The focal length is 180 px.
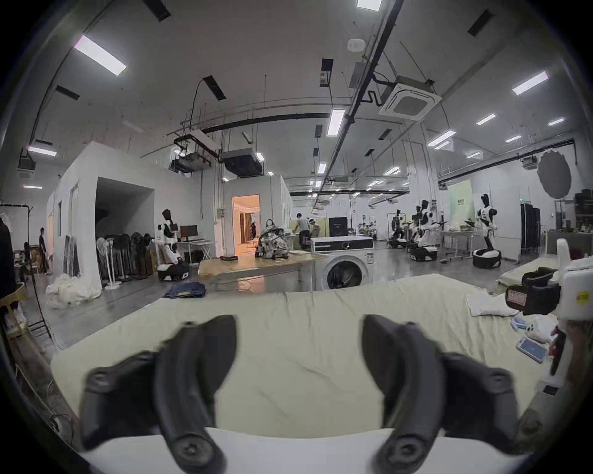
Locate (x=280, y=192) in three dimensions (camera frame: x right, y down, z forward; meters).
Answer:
(-0.626, -1.735, 6.587)

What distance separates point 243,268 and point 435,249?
4.624m

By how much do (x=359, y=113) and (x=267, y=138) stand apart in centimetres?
413.5

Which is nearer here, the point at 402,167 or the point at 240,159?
the point at 240,159

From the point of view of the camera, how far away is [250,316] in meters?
0.767

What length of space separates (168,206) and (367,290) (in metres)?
5.755

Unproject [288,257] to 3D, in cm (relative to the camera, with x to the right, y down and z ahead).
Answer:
(-6.9, 17.0, 146.5)

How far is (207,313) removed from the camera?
756mm

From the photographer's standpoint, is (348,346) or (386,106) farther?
(386,106)

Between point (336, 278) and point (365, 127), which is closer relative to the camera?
point (336, 278)

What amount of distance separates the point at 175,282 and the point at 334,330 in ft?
12.232

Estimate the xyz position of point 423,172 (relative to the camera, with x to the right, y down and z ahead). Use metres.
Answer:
(4.982, -2.558, 5.460)

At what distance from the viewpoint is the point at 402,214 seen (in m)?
6.419

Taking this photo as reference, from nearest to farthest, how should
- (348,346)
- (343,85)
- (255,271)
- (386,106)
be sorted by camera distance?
(348,346), (255,271), (386,106), (343,85)

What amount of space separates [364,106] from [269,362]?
285.80 inches

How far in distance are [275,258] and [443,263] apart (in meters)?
4.174

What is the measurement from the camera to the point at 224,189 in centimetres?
656.8

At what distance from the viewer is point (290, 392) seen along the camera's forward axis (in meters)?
0.336

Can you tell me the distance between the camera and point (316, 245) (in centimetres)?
163.6

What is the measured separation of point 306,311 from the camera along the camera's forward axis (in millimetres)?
819

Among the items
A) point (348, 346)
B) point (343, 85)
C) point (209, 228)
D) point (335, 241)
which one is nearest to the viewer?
point (348, 346)

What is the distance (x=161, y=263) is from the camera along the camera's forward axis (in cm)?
400.3

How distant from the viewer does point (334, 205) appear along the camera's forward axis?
820.1 centimetres
